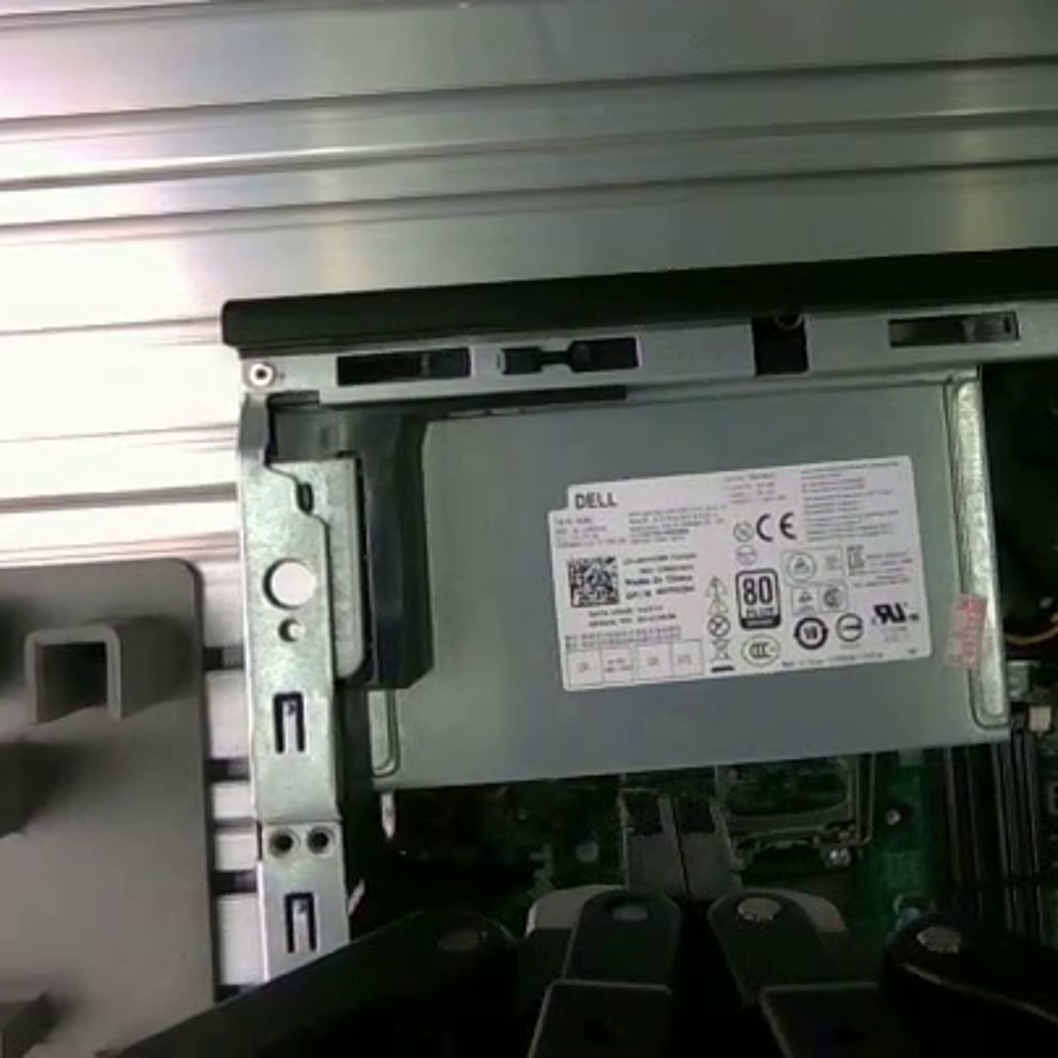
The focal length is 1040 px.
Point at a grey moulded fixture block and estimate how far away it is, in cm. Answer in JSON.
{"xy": [124, 663], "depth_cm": 32.8}
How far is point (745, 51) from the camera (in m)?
0.387
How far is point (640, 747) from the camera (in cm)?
21.4
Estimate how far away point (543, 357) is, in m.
0.209
